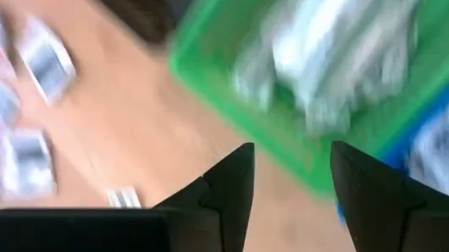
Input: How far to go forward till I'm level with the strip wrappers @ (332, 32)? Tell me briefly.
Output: Roughly 5.0 cm.
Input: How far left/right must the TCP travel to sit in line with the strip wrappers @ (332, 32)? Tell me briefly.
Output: 2.4 cm right.
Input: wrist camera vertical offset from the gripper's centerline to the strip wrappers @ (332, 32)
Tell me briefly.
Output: It's 4.1 cm up.
